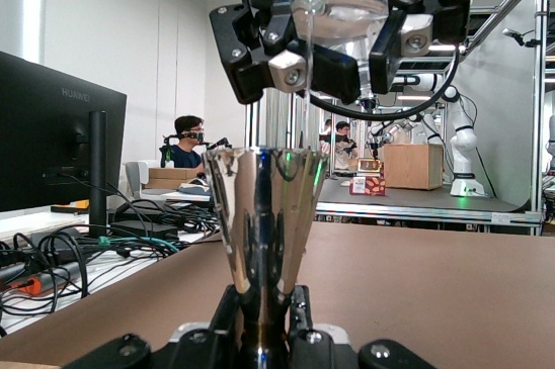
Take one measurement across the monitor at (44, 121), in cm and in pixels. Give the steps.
Real size ≈ 32.0 cm
Edge pixels: (37, 207), (49, 68)
Apparent size = √((49 − 37)² + (207 − 68)²) = 140 px
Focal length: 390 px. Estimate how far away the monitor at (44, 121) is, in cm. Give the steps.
Distance from the camera = focal length × real size / apparent size = 390 × 32.0 / 140 = 89.1 cm
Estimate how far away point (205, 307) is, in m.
0.597
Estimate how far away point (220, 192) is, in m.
0.110
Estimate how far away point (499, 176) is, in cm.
239.0
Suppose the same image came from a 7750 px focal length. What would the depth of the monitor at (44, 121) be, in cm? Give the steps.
Distance from the camera = focal length × real size / apparent size = 7750 × 32.0 / 140 = 1771.4 cm
